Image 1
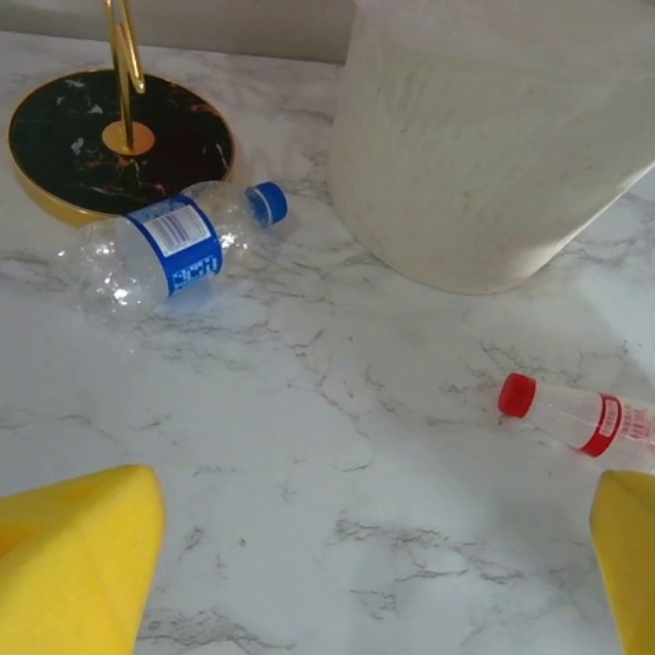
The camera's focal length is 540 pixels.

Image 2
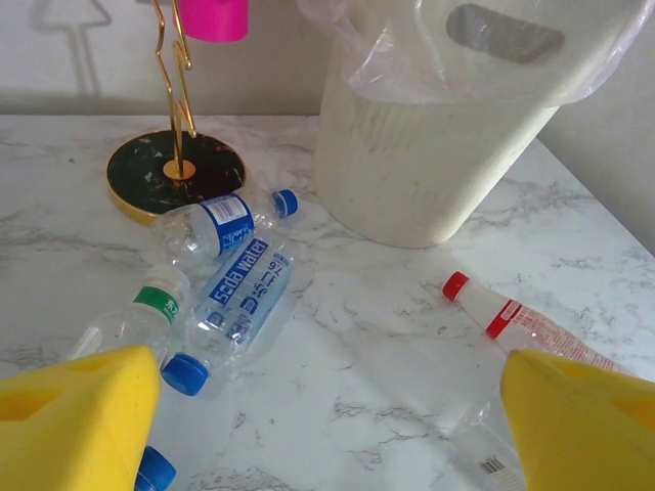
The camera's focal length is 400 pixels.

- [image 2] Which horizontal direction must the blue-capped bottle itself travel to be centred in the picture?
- right
